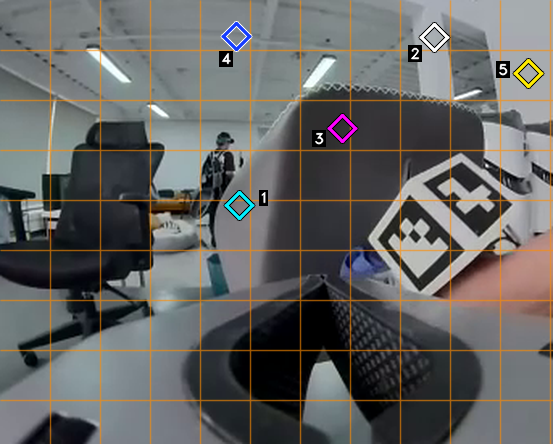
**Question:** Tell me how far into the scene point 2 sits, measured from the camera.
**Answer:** 1.5 m

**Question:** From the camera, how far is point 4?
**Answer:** 2.6 m

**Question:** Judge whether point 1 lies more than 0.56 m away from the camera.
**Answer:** Nope

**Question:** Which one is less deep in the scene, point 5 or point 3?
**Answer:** Point 3

